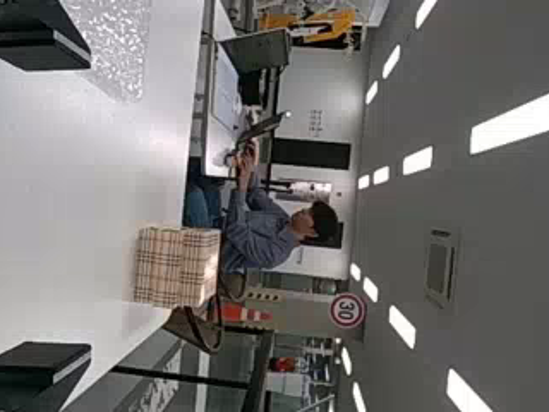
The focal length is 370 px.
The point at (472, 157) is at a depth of three thousand seven hundred nine millimetres.
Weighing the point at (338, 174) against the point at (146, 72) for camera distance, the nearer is the point at (146, 72).
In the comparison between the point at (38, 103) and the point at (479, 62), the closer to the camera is the point at (38, 103).
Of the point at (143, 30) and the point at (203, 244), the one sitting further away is the point at (203, 244).
